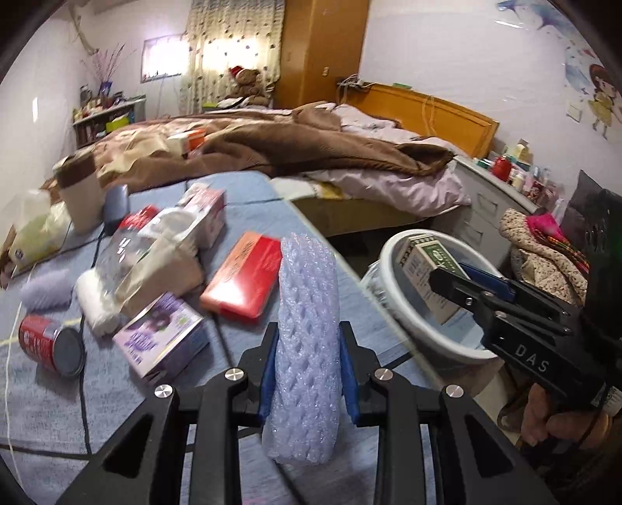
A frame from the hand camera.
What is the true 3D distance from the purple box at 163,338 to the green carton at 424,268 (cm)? 20.6 cm
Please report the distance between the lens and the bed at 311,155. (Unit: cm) 68.0 cm
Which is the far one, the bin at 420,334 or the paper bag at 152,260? The bin
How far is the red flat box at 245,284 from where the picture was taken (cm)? 22.7 cm
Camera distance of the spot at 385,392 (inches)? 2.7 in
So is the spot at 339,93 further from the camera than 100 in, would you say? No
